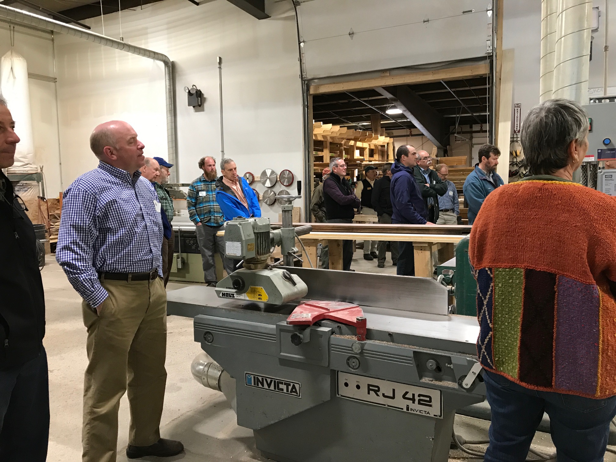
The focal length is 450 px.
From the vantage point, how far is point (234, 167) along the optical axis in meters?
4.02

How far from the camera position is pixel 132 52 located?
659 cm

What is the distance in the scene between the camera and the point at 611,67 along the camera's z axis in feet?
15.5

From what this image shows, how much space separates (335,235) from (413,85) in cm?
532

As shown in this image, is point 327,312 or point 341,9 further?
point 341,9

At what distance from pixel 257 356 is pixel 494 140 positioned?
4.21m

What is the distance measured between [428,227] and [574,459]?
2818 mm

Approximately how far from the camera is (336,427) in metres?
1.66

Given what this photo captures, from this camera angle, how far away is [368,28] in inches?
216

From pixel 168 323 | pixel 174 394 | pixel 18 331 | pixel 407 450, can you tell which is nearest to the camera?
pixel 18 331

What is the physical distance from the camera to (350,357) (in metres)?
1.48

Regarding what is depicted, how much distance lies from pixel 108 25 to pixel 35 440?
7.86 metres

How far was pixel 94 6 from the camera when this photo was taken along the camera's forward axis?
25.1 ft

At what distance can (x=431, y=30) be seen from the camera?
16.9 feet

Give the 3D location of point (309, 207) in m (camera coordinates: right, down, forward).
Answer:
(0.03, -0.32, 6.06)

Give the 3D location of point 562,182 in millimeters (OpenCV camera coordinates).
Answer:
(596, -113, 1045)

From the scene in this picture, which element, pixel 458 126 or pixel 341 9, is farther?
pixel 458 126

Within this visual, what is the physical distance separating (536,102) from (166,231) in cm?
417

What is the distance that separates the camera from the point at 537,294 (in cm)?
105

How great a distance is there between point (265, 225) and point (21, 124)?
719cm

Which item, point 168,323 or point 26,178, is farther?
point 26,178

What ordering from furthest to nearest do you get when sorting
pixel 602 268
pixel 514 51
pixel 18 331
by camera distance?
pixel 514 51
pixel 18 331
pixel 602 268

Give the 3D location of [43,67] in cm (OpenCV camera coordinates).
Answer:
(-492, -305, 830)
